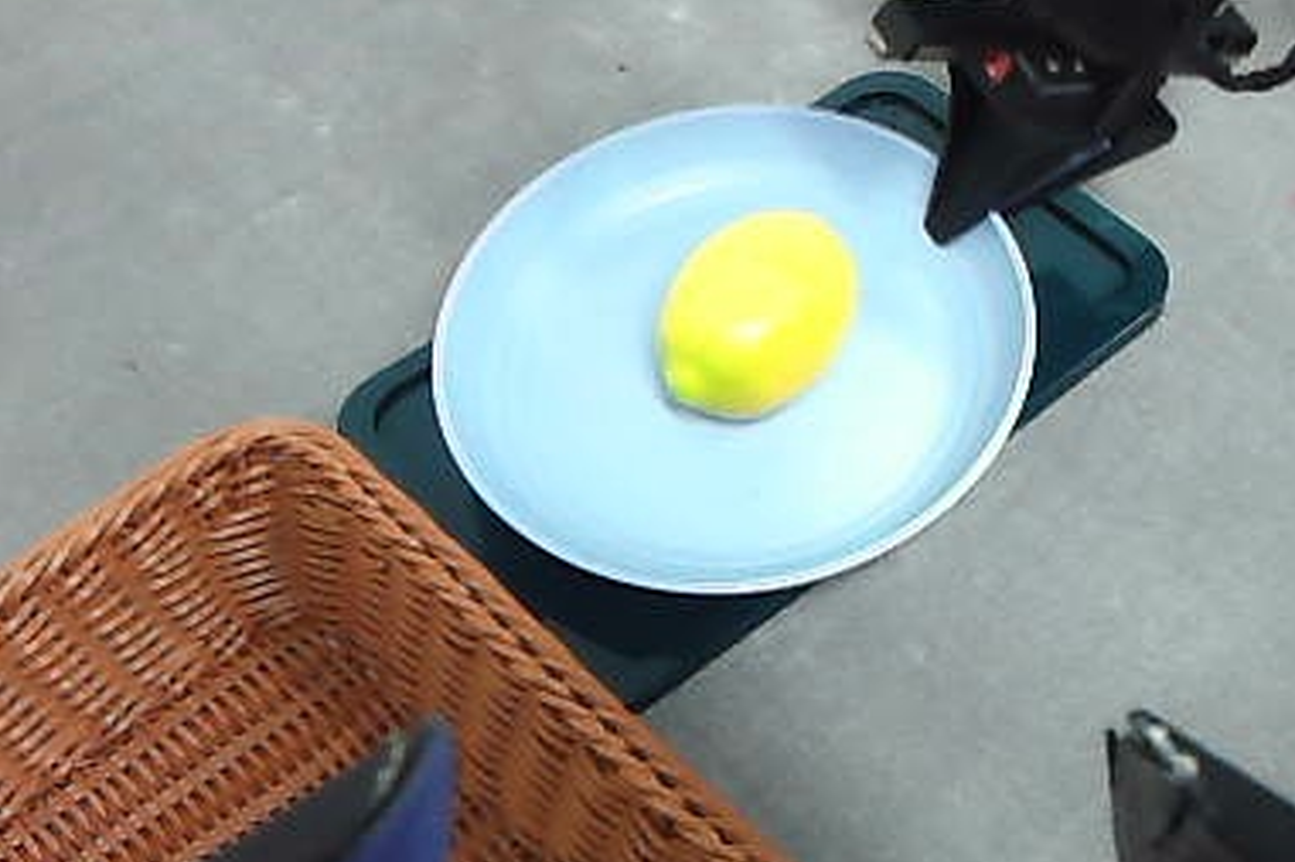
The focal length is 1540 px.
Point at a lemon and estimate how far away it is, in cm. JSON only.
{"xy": [765, 301], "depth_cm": 49.1}
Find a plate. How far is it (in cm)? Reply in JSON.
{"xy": [659, 495], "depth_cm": 51.1}
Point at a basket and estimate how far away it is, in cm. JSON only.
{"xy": [219, 638], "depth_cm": 48.0}
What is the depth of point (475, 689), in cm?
43.4
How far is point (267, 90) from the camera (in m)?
0.650
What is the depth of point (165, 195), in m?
0.617
